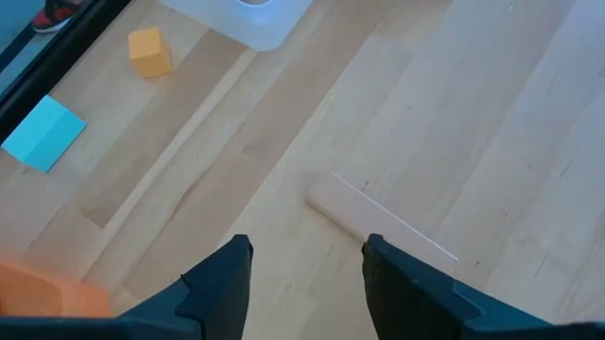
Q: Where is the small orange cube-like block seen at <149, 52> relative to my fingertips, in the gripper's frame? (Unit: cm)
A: left 12.2, then up 7.1, then forward 24.3
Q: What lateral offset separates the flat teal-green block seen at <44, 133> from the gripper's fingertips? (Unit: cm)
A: left 21.2
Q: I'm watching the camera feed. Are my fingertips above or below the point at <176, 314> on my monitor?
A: above
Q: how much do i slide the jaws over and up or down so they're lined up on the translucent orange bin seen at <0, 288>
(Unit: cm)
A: left 24.6, then down 12.1
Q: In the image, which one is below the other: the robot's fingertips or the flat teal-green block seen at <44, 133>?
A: the robot's fingertips
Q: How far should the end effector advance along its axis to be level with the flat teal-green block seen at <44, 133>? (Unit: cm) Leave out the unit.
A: 20.7
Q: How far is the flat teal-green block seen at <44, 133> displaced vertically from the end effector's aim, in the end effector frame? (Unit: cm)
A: up 0.4
